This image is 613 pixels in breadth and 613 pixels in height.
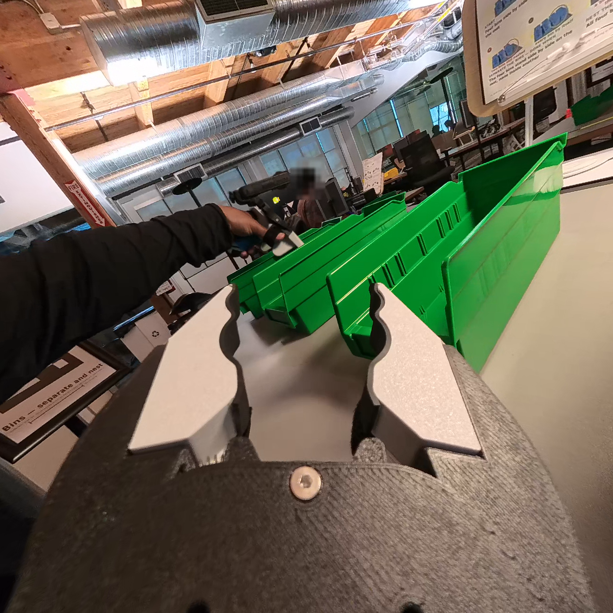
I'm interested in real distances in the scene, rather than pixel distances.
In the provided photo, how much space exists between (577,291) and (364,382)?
193 millimetres

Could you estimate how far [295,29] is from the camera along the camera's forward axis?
2696 mm

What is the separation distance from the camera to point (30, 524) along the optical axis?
1.505 m

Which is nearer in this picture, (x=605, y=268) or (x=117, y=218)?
(x=605, y=268)

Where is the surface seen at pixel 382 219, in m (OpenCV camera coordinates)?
(0.122, -0.141, 0.416)

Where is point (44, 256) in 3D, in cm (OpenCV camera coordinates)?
(-38.4, -7.4, 37.7)

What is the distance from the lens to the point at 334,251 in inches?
14.69

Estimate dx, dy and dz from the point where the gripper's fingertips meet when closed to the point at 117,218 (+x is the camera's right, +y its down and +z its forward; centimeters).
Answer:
(-331.9, -153.4, 437.6)

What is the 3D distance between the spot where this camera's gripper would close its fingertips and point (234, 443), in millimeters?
105

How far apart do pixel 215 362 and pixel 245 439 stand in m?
0.029

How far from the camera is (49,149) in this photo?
7.434 ft

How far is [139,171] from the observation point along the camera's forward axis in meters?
4.486

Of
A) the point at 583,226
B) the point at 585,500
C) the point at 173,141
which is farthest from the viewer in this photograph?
the point at 173,141

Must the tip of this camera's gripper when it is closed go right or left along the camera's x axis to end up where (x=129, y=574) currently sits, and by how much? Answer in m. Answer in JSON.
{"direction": "left", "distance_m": 0.026}

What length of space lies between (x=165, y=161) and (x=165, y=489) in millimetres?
5866

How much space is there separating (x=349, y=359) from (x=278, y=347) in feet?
0.458

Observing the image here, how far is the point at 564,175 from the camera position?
42.5 centimetres

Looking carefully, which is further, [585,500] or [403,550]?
[585,500]

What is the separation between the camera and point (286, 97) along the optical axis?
4837 mm

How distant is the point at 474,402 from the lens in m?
0.072

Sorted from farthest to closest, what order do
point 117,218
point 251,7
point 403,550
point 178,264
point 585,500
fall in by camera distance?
point 117,218 → point 251,7 → point 178,264 → point 585,500 → point 403,550

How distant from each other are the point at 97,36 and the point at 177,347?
303.0cm

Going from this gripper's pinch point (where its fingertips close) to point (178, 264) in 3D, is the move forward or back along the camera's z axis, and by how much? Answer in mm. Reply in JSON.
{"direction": "forward", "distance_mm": 317}

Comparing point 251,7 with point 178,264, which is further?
point 251,7

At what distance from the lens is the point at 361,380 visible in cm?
24.2

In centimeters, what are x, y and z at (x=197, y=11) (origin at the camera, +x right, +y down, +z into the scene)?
(-86.8, -234.4, 204.2)

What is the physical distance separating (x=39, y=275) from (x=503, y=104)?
2.766 feet
